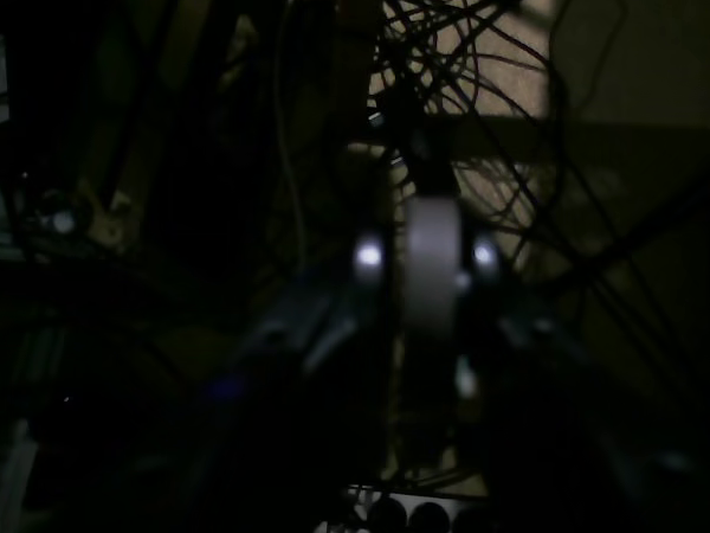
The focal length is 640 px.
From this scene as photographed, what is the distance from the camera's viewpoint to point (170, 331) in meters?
0.714

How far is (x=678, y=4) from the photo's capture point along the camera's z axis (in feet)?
2.351

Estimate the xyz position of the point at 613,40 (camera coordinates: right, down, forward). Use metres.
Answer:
(0.301, -0.262, 0.724)

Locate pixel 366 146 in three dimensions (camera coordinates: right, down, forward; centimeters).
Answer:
(1.6, -14.3, 77.4)

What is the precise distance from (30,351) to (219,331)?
0.217 m

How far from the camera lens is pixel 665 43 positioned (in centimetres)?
70.4

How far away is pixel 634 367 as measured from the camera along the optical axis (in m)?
0.589

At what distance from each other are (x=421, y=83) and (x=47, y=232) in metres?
0.455

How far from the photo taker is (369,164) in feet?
2.509

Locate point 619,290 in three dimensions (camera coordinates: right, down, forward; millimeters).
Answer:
(265, 24, 621)

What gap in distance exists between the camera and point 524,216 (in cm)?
68.2

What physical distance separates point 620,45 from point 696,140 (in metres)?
0.149

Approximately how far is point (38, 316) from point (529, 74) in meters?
0.623

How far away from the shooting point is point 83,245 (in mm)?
541

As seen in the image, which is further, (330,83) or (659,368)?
(330,83)

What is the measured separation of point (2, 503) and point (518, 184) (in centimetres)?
61.6

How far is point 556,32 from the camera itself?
750 millimetres

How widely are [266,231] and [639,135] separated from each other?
431 millimetres

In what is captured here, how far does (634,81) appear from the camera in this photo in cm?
69.8
